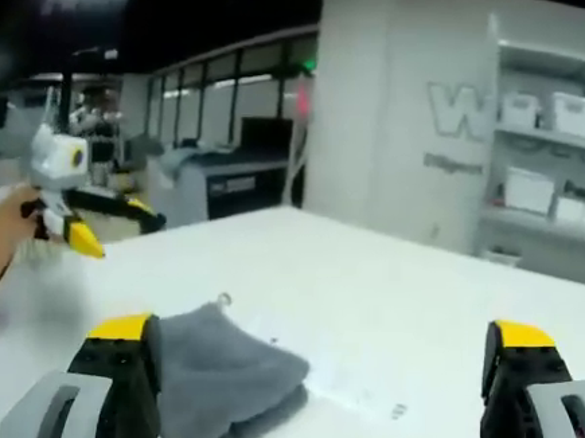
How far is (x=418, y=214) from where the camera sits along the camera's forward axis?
237.7 centimetres

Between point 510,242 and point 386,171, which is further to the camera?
point 386,171

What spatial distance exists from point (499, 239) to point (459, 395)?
7.347 ft

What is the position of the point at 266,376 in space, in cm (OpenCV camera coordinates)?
(-3.0, 17.2, 27.6)

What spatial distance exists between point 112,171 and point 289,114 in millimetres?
2908

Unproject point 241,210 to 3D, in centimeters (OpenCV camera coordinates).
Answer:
(-46.2, -7.5, 255.4)

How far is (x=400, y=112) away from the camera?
7.489 ft

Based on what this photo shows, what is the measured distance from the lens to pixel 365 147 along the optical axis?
2.52 metres

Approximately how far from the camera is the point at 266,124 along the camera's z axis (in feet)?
11.27

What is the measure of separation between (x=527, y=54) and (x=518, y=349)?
2.13 m

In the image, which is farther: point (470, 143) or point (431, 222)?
point (431, 222)

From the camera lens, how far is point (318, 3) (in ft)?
8.74

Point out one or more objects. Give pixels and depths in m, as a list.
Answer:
- towel (226,375): 0.267 m

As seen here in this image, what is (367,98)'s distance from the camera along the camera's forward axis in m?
2.40

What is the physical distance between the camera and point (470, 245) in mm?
2138

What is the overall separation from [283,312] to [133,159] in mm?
5125

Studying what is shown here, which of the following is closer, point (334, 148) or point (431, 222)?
point (431, 222)

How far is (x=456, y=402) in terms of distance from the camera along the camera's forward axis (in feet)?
0.85
